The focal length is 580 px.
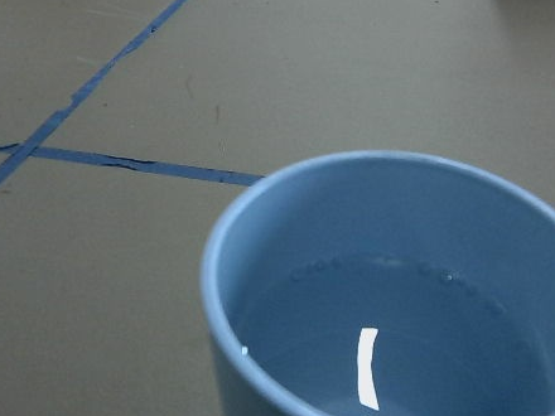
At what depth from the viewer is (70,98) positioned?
0.381 m

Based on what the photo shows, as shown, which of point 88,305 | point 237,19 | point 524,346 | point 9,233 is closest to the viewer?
point 524,346

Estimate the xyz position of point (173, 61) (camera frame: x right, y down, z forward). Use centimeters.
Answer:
(-7.5, -10.6, 42.8)

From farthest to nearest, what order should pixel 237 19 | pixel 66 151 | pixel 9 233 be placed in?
1. pixel 237 19
2. pixel 66 151
3. pixel 9 233

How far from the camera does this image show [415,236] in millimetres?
150

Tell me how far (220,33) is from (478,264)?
372 millimetres

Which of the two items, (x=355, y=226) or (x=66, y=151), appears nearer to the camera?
(x=355, y=226)

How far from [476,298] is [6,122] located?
1.005 feet

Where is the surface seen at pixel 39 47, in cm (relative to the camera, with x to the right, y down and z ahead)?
(-17.5, -11.8, 44.2)

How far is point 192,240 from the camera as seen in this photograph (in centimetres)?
27.5

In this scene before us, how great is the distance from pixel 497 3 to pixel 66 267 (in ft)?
1.525

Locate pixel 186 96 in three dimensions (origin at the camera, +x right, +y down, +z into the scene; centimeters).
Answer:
(-5.9, -7.3, 38.7)

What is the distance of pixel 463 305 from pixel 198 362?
10.9 cm

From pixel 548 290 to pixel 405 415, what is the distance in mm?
74

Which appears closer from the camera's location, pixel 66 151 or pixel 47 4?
pixel 66 151

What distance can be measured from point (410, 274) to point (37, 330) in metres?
0.153

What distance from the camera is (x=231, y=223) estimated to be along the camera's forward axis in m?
0.124

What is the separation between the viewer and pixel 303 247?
0.150m

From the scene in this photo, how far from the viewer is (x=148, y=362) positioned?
22.1 cm

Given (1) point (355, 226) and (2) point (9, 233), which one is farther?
(2) point (9, 233)

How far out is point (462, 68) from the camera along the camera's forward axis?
0.428m

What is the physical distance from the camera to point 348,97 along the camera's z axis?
1.276ft

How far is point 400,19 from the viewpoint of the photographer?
0.503m
